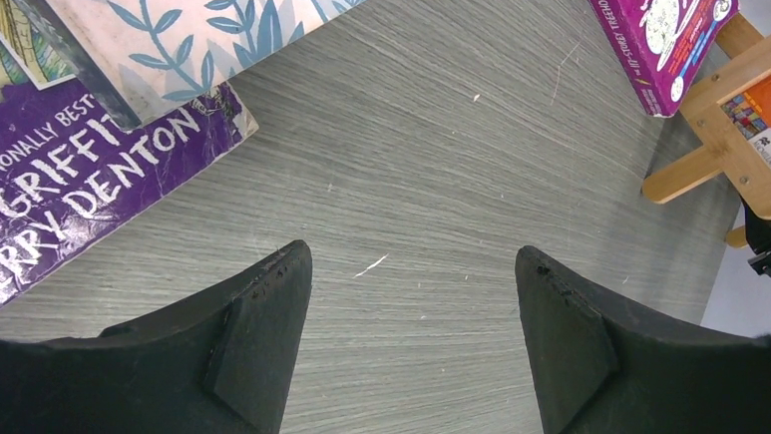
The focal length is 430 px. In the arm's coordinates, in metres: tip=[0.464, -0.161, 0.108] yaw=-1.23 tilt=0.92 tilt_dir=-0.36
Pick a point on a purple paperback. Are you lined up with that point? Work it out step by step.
Purple paperback: pixel (85, 174)
Going straight down, the gripper lands at: (301, 203)
Error right in the picture ≈ -0.084 m
Error up in the picture ≈ 0.028 m
Picture right, in the arm's axes = (cos(yaw), sin(yaw)) = (cos(-1.23), sin(-1.23)) = (0.334, -0.942)
Picture up, in the arm's axes = (-sin(yaw), cos(yaw)) = (0.942, 0.334)
Move = error right * picture right + error up * picture up = -0.084 * (0.334, -0.942) + 0.028 * (0.942, 0.334) = (-0.002, 0.088) m
Goal = tip + move = (0.464, -0.161) + (-0.002, 0.088) = (0.462, -0.073) m
Distance to move = sqrt((-0.002)^2 + 0.088^2) = 0.088 m
Lined up (within 0.02 m)? 0.088 >= 0.02, so no
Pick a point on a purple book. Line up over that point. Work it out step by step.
Purple book: pixel (663, 2)
Going straight down, the gripper lands at: (301, 203)
Error right in the picture ≈ 0.300 m
Error up in the picture ≈ 0.127 m
Picture right, in the arm's axes = (cos(yaw), sin(yaw)) = (cos(-1.23), sin(-1.23)) = (0.334, -0.942)
Picture up, in the arm's axes = (-sin(yaw), cos(yaw)) = (0.942, 0.334)
Move = error right * picture right + error up * picture up = 0.300 * (0.334, -0.942) + 0.127 * (0.942, 0.334) = (0.220, -0.240) m
Goal = tip + move = (0.464, -0.161) + (0.220, -0.240) = (0.684, -0.401) m
Distance to move = sqrt(0.220^2 + (-0.240)^2) = 0.326 m
Lined up before the move (within 0.02 m)? 0.326 >= 0.02, so no
